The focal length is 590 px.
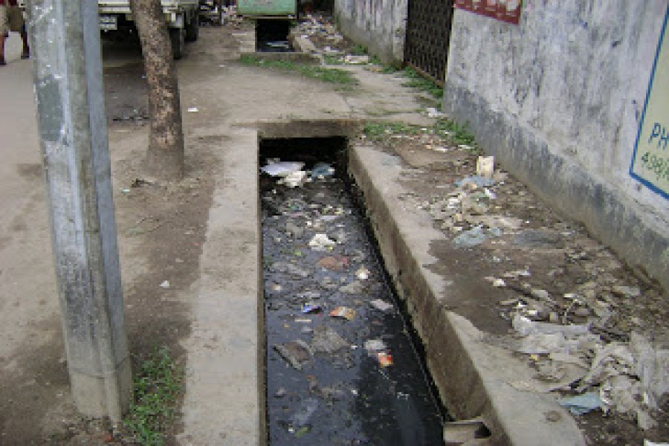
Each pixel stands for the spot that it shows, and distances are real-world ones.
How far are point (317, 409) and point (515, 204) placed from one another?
2410mm

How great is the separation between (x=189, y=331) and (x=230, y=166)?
2.50 metres

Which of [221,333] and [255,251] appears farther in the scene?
[255,251]

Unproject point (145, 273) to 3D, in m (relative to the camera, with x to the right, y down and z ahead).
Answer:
(-1.07, 0.29, 3.34)

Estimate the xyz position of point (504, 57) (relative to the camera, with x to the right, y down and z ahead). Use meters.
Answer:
(1.56, -1.52, 5.41)

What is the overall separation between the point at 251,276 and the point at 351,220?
2.28 m

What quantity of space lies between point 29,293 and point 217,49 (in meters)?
8.61

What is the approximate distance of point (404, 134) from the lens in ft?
20.4

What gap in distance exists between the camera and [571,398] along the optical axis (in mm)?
2539

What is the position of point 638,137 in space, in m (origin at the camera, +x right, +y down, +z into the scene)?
(1.80, -0.50, 3.48)

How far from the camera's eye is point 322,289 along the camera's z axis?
4273mm

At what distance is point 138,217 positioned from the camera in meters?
4.06

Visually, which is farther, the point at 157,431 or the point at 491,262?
the point at 491,262

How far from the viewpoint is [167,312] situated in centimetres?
296

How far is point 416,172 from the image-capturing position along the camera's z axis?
5.29 meters

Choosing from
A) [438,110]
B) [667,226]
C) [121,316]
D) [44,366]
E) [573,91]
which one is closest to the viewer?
[121,316]

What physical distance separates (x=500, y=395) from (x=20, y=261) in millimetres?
2734

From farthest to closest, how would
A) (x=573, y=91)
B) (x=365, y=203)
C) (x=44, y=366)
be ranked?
(x=365, y=203), (x=573, y=91), (x=44, y=366)

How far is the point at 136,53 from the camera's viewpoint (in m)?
10.1

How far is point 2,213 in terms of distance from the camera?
13.2 feet

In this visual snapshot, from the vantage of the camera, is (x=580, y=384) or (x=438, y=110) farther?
(x=438, y=110)

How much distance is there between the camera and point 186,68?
349 inches

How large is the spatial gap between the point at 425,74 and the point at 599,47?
15.5ft
